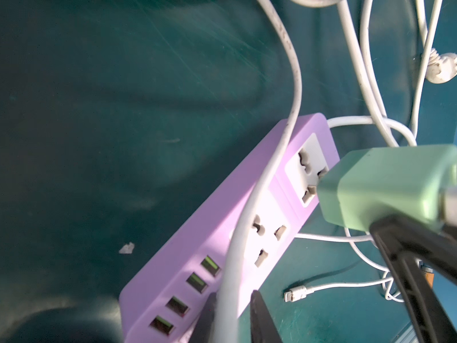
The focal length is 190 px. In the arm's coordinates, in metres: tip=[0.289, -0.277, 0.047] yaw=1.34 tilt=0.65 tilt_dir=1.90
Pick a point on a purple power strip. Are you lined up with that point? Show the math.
Purple power strip: at (195, 237)
Going straight down, the gripper lands at: (204, 263)
Gap right in the picture ≈ -0.013 m
Gap up in the picture ≈ 0.026 m
Picture right, in the arm's axes = (cos(yaw), sin(yaw)) = (cos(1.34), sin(1.34)) = (0.229, 0.973)
Picture up, in the arm's axes = (-sin(yaw), cos(yaw)) = (-0.973, 0.229)
Move = gap right · picture right + gap up · picture up = -0.013 · (0.229, 0.973) + 0.026 · (-0.973, 0.229) = (-0.028, -0.007) m
Goal = tip + move = (0.289, -0.277) + (-0.028, -0.007) = (0.261, -0.284) m
Distance to move = √((-0.028)² + (-0.007)²) = 0.029 m
Lined up (within 0.02 m)? 0.029 ≥ 0.02, so no
